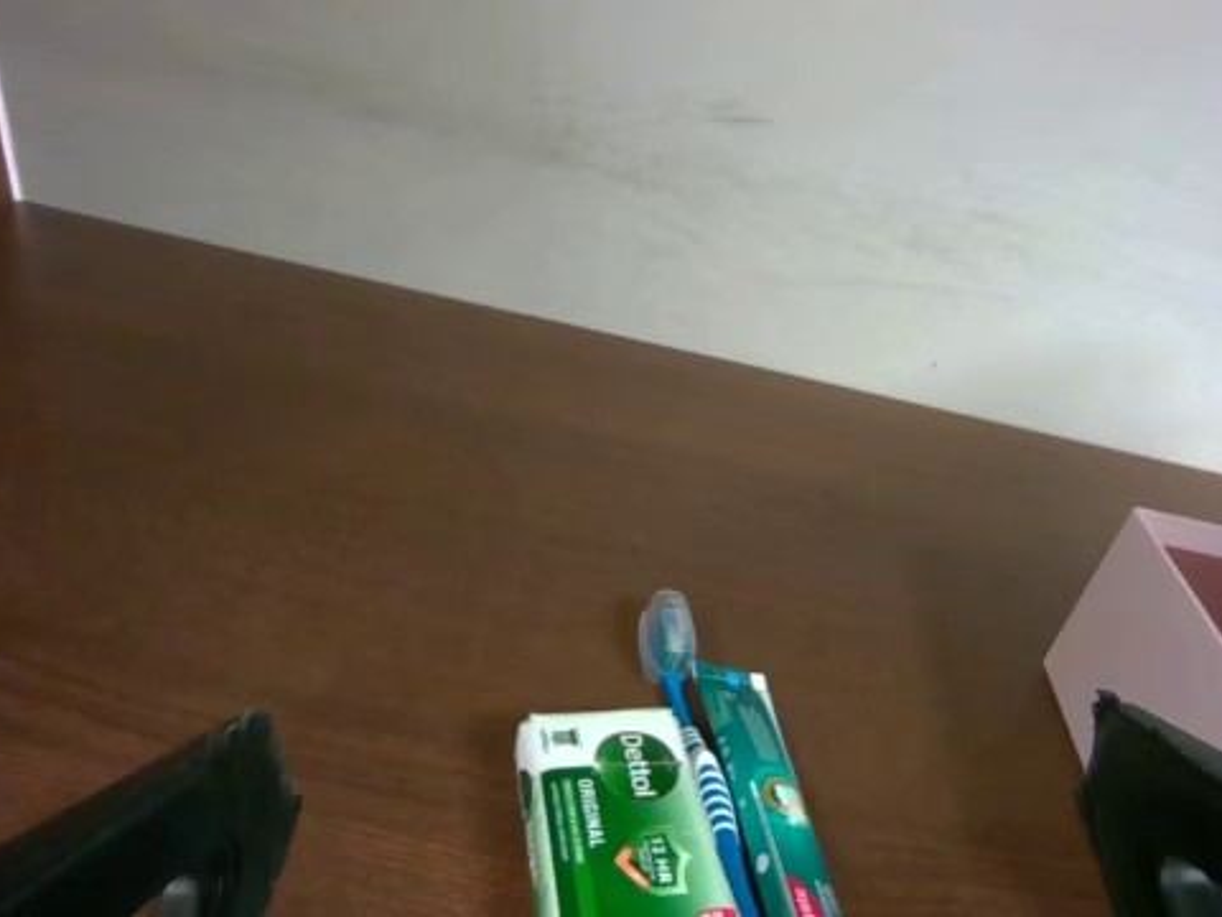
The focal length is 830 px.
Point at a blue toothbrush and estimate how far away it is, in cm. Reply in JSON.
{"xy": [668, 638], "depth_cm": 33.0}
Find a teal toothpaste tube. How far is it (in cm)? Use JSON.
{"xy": [780, 839], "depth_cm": 26.4}
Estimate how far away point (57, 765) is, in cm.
25.4
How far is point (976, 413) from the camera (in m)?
0.63
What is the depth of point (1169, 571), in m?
0.32
